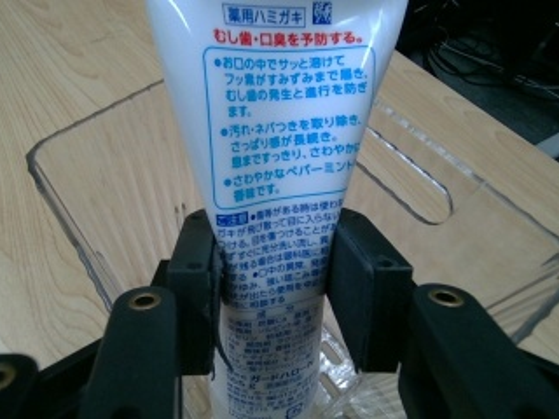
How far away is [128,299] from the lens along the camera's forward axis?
6.6 centimetres

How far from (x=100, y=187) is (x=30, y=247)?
0.317ft

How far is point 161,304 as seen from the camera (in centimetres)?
6.5

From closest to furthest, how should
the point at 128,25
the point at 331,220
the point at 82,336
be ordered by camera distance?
the point at 331,220
the point at 82,336
the point at 128,25

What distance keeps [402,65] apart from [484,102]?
1334 mm

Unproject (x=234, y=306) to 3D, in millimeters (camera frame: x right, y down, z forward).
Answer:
(-10, 22, 87)

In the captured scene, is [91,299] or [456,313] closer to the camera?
[456,313]

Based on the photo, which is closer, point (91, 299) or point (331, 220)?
point (331, 220)

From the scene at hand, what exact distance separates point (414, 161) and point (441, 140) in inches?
1.44

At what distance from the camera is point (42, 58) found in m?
0.283

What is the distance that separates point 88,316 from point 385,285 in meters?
0.157

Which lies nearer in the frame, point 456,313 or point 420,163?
point 456,313

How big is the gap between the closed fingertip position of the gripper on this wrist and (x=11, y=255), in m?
0.158

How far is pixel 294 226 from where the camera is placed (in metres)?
0.084

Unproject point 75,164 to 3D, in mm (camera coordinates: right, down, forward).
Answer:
(-63, -14, 112)

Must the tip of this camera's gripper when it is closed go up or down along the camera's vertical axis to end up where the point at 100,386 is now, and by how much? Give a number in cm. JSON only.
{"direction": "down", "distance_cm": 1.7}

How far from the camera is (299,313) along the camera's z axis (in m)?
0.090

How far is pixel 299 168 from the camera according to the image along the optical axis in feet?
0.264

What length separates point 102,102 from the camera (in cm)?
26.3

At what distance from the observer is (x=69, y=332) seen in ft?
0.555

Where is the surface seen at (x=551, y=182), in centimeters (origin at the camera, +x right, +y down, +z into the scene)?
(18.7, -1.9, 28.1)

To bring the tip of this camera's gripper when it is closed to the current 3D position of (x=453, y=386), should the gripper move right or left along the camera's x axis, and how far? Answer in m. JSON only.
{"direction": "right", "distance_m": 0.026}

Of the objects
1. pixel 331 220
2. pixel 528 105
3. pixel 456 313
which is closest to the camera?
pixel 456 313

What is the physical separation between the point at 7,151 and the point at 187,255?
220 millimetres

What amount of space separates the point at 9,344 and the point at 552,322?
27.3 centimetres

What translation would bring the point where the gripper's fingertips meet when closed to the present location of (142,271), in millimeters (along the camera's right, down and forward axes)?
(-68, 26, 77)

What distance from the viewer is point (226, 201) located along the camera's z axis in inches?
3.14
